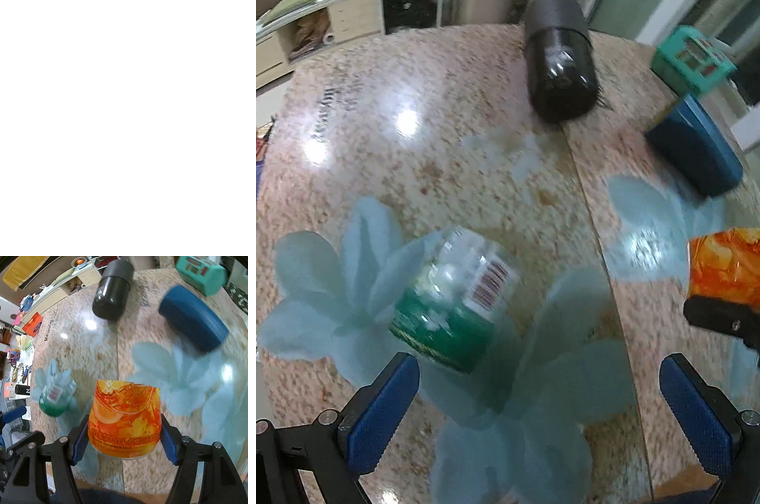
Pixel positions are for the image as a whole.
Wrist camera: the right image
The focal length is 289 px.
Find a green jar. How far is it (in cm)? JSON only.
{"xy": [456, 299], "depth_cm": 14.8}
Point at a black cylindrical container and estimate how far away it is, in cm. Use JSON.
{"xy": [559, 59], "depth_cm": 20.2}
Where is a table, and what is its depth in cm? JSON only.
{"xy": [456, 149], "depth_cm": 23.0}
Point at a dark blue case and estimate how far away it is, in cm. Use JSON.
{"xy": [696, 149], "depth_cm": 25.0}
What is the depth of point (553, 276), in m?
0.231
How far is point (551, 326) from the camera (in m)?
0.222
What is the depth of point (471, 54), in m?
0.259
